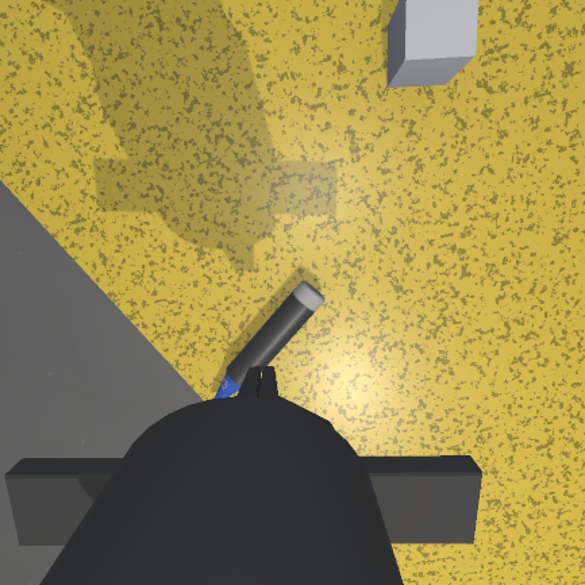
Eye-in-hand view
<question>what in-plane offset gets the end effector aligned with the cube at (433, 31) in the wrist cam view</question>
<answer>7.2 cm to the right, 14.0 cm up</answer>
<question>Robot, how far forward along the gripper's axis is the marker at (272, 337) from your fingertips?</question>
<answer>about 4.9 cm</answer>
<question>Is the gripper lined up with the spot at (370, 293) to within 3 cm? Write 1 for yes and 0 for no.</question>
<answer>0</answer>
<question>Please estimate how far the cube at (433, 31) lies ahead of the gripper tips along its pointing axis.</question>
<answer>about 3.9 cm</answer>
<question>What do the fingertips have to move, sideways, up/down and forward/back, to reach the spot at (341, 223)?</question>
<answer>4.0 cm to the right, 5.9 cm up, 6.7 cm forward</answer>
<question>Across and up/down, how far is the spot at (474, 446) from where the TCP is pointing?</question>
<answer>12.5 cm to the right, 7.6 cm down</answer>
<question>How far away from the viewer does the spot at (370, 293) sit?</question>
<answer>about 19.0 cm</answer>
<question>If the hand keeps moving straight where it points, how far until the fingertips are level with the spot at (474, 446)?</question>
<answer>about 5.8 cm</answer>
